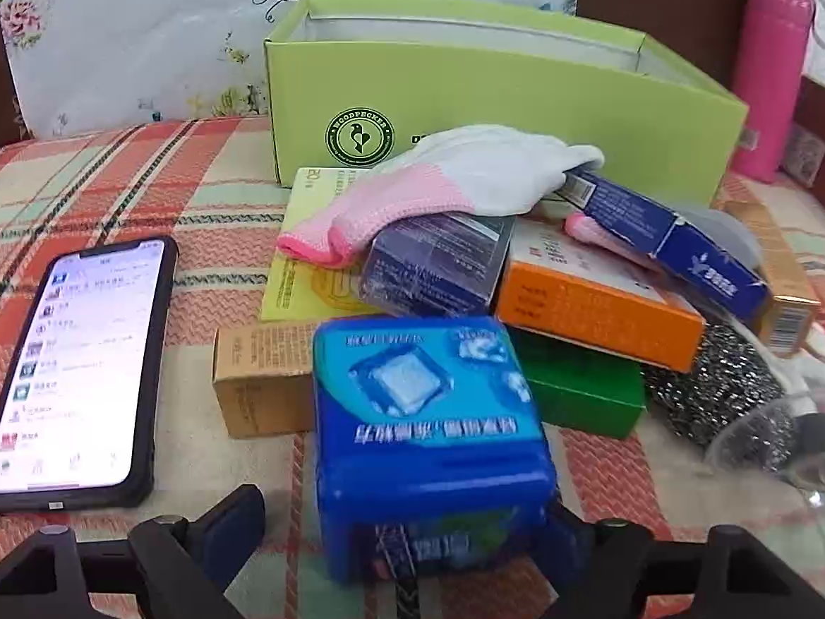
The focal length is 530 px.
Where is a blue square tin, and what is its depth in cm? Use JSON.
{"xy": [426, 428], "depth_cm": 11.9}
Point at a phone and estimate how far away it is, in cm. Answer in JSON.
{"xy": [80, 372], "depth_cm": 18.2}
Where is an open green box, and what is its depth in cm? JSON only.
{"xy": [497, 97], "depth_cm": 24.2}
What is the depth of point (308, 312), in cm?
19.0
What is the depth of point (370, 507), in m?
0.11
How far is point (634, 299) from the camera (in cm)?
14.6
